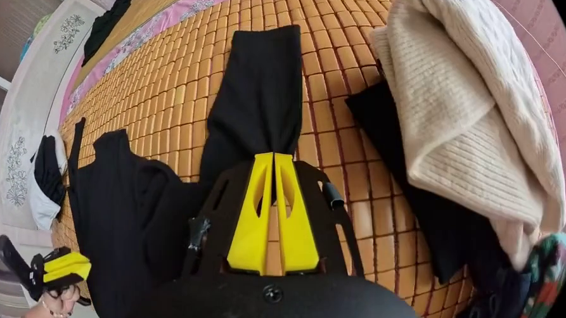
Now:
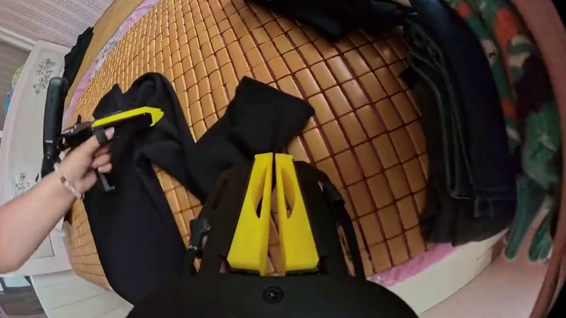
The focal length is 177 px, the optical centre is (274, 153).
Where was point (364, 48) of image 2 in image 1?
[454, 284]
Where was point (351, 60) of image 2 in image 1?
[435, 298]
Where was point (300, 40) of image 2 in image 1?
[408, 257]
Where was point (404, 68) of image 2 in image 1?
[467, 305]
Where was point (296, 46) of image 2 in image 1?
[399, 266]
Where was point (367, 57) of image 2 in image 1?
[450, 295]
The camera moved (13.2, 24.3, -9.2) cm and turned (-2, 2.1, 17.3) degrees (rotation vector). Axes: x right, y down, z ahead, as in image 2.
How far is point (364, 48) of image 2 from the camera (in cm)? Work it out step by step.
Match in image 1: (454, 284)
Lens distortion: too large to triangulate
Depth by eye: about 21.6 cm
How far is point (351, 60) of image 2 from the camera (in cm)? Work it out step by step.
Match in image 1: (435, 298)
Lens distortion: too large to triangulate
Depth by eye: about 22.1 cm
